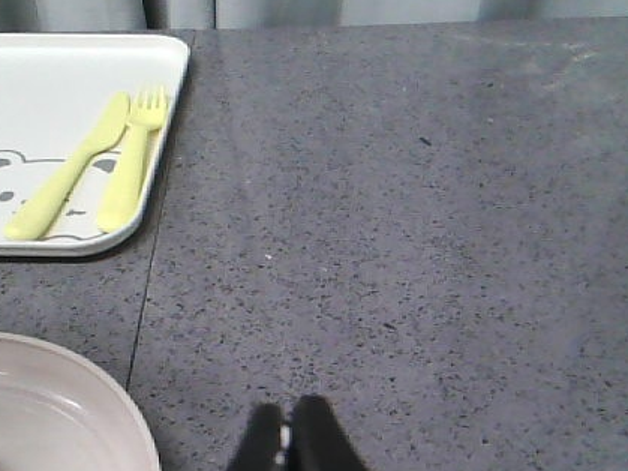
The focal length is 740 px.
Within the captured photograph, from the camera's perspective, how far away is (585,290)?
385 millimetres

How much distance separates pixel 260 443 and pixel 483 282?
308 mm

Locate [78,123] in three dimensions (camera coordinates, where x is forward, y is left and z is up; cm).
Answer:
(50.4, 16.2, 7.7)

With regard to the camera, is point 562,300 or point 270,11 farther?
point 270,11

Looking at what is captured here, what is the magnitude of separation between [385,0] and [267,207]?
30.8 cm

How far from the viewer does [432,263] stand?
0.400 metres

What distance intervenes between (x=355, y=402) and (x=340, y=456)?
239 mm

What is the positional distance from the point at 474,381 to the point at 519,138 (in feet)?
0.723

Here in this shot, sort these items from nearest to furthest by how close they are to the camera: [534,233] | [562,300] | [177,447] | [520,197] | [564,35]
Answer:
[177,447], [562,300], [534,233], [520,197], [564,35]

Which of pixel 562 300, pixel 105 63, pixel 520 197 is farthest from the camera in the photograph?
pixel 105 63

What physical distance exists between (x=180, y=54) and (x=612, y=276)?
1.172ft

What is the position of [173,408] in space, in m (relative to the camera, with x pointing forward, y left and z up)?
(0.323, 0.062, -0.077)

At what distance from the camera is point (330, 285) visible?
386 mm

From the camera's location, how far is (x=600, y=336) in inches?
14.15

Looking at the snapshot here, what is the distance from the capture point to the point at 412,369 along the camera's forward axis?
0.341m

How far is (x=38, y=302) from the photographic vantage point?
374mm

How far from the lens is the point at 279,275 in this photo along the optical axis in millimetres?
392

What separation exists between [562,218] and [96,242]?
0.262 m

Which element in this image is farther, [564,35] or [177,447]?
[564,35]

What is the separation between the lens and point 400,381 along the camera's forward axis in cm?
33.6

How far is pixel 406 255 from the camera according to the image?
15.98 inches

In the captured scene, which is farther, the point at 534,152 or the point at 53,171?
the point at 534,152

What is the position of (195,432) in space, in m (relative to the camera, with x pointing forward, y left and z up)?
(0.314, 0.051, -0.085)
